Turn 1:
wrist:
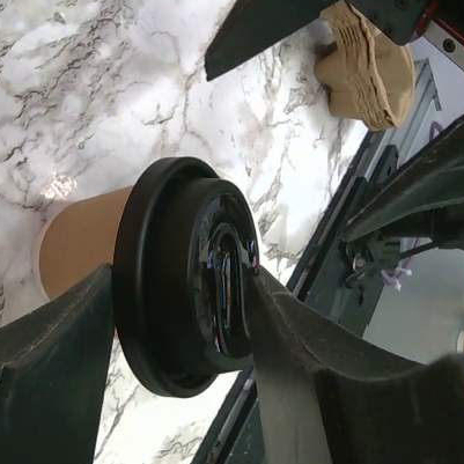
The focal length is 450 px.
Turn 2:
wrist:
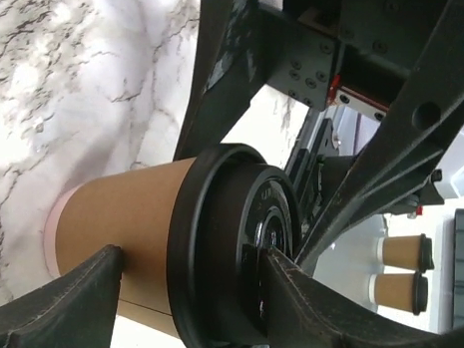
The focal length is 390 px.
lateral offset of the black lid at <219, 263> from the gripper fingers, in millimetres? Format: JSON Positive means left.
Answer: {"left_mm": -11}
